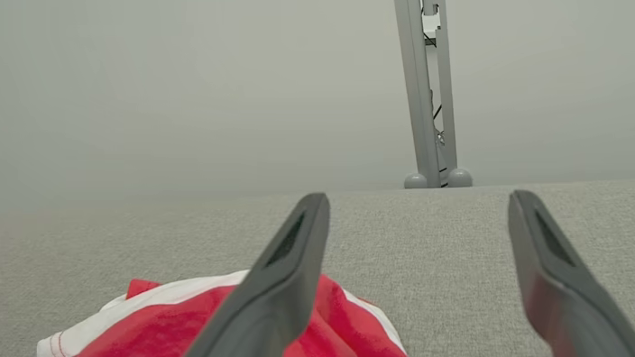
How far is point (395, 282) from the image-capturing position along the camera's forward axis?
0.979ft

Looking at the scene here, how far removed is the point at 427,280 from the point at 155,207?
33.8 cm

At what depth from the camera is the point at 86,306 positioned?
35.5 cm

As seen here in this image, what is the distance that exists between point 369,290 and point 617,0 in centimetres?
52.5

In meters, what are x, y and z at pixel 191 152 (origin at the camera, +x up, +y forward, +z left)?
(0.047, 0.831, 0.213)

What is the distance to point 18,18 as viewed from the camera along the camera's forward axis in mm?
807

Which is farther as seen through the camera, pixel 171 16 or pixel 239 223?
pixel 171 16

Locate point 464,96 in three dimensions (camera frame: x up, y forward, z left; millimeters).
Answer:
(127, 645, -222)

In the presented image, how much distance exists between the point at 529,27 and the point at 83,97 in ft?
2.42

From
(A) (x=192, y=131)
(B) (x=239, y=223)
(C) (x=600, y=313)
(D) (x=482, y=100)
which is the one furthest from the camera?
(A) (x=192, y=131)

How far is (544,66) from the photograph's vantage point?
1.921 feet

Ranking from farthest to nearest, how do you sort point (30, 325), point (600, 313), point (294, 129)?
point (294, 129)
point (30, 325)
point (600, 313)

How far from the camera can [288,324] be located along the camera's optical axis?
0.276 ft

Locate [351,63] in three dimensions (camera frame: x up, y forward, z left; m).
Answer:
(0.174, 0.669, -0.050)

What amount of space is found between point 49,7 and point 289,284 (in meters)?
0.86

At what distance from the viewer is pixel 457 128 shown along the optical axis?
67.2cm

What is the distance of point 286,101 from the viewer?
73.0cm

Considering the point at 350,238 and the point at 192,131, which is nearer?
the point at 350,238

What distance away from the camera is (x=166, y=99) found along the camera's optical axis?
0.80 meters

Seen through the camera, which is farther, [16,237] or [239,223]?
[16,237]

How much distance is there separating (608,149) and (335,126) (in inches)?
16.89

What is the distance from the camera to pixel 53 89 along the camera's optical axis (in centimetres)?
85.3

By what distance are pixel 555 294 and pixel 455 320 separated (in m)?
0.20
